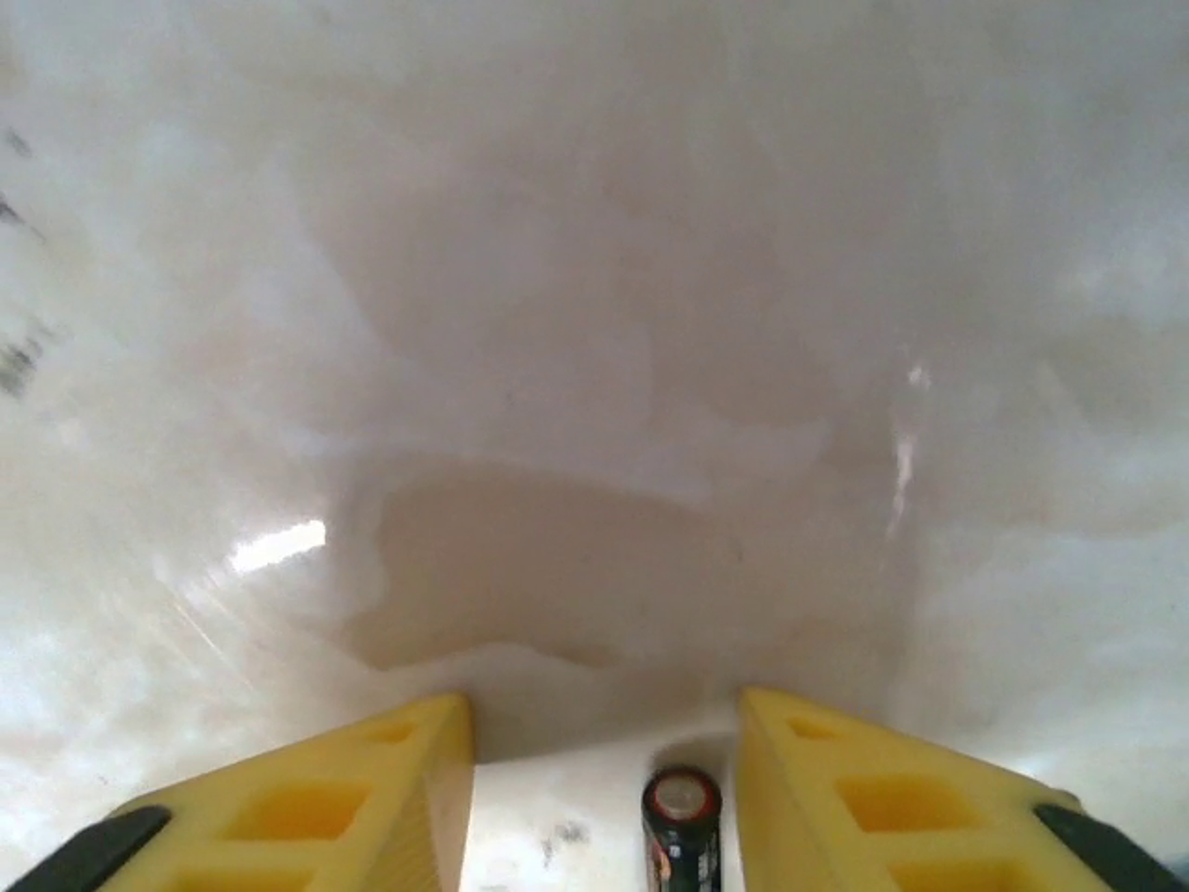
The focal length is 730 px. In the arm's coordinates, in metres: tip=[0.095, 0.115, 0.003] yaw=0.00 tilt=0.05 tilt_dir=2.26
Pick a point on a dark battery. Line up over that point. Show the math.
Dark battery: at (682, 798)
Spot straight below the gripper: (599, 730)
Error right in the picture ≈ 0.011 m
Error up in the picture ≈ -0.007 m
Picture right, in the arm's axes = (cos(yaw), sin(yaw)) = (cos(0.00), sin(0.00)) = (1.000, 0.000)
Picture up, in the arm's axes = (-sin(yaw), cos(yaw)) = (0.000, 1.000)
Move = error right · picture right + error up · picture up = 0.011 · (1.000, 0.000) + (-0.007) · (0.000, 1.000) = (0.011, -0.007) m
Goal = tip + move = (0.095, 0.115) + (0.011, -0.007) = (0.106, 0.108) m
Length of the move = √(0.011² + (-0.007)²) = 0.013 m
Already lined up (within 0.02 m)? 0.013 < 0.02, so yes
